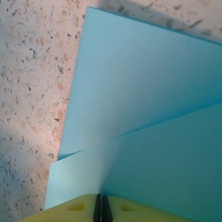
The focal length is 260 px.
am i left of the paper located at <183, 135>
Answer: Yes
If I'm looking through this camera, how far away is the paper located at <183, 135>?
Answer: 71 mm
